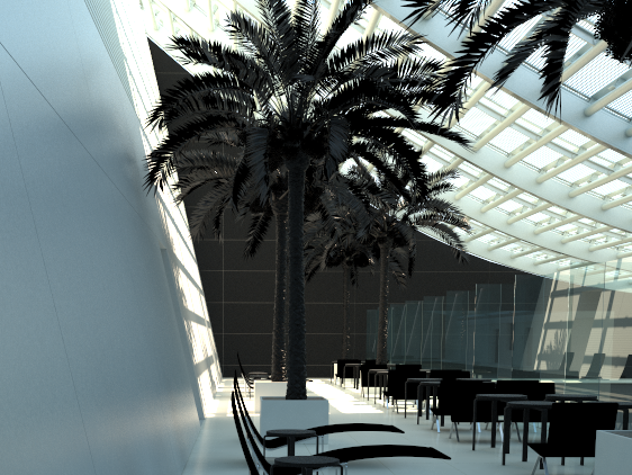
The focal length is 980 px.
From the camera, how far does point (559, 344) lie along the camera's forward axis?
16537mm

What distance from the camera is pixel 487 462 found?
1230 cm

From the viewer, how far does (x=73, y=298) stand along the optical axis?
6.23 m

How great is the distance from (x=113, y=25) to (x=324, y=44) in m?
5.29

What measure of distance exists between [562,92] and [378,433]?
9.20 meters

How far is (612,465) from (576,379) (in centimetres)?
536

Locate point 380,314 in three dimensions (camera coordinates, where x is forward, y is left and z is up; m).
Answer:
(28.36, -1.85, -2.17)

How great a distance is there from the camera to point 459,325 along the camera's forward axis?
23.1 meters

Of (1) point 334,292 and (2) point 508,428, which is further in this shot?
(1) point 334,292

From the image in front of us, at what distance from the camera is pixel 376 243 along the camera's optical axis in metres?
29.2

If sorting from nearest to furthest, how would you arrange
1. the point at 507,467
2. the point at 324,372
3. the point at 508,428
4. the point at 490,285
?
the point at 507,467 < the point at 508,428 < the point at 490,285 < the point at 324,372

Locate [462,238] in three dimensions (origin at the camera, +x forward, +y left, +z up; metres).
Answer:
(39.84, -5.70, -0.10)

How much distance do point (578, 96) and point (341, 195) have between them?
587 cm

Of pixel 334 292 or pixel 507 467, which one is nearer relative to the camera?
pixel 507 467

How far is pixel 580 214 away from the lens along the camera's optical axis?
27809 millimetres

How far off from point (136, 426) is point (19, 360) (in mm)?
3680

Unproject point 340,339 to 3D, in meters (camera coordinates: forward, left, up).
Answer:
(39.63, -0.99, -4.00)

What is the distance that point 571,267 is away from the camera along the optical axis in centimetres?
1474

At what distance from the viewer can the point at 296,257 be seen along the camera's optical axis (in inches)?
593

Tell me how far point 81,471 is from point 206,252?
1366 inches

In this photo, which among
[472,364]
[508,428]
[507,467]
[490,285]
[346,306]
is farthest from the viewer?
[346,306]

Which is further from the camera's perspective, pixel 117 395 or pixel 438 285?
pixel 438 285

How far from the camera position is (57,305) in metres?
5.59
